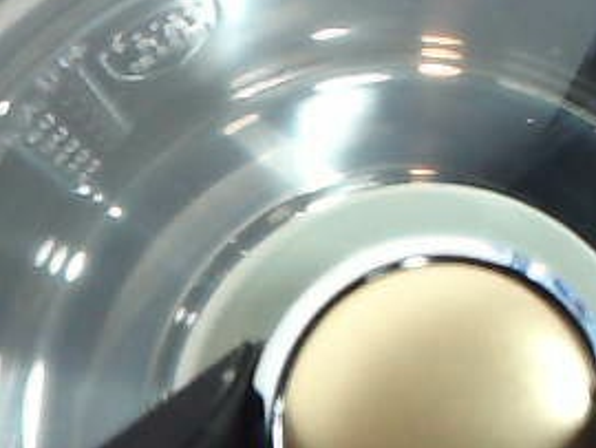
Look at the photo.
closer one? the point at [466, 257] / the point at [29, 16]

the point at [466, 257]

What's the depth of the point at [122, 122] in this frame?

about 199 millimetres

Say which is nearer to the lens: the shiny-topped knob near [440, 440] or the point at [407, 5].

the shiny-topped knob near [440, 440]

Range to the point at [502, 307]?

about 101 millimetres

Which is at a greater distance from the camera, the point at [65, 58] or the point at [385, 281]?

the point at [65, 58]

